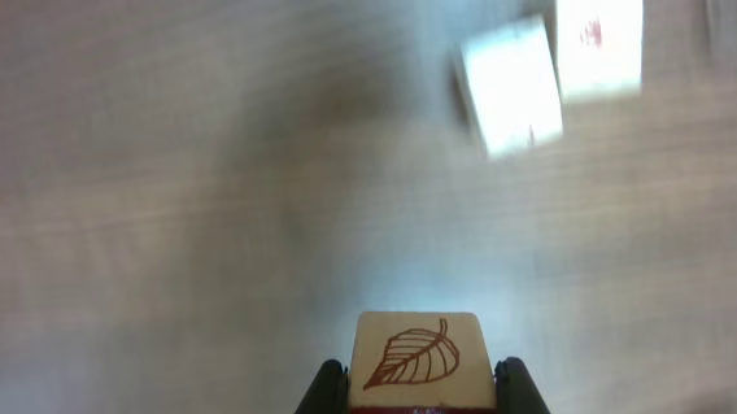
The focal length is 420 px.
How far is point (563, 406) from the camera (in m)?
0.241
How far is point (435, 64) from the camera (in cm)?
16.8
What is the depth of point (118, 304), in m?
0.199
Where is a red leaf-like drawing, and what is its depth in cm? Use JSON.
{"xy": [421, 357], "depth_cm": 8.9}
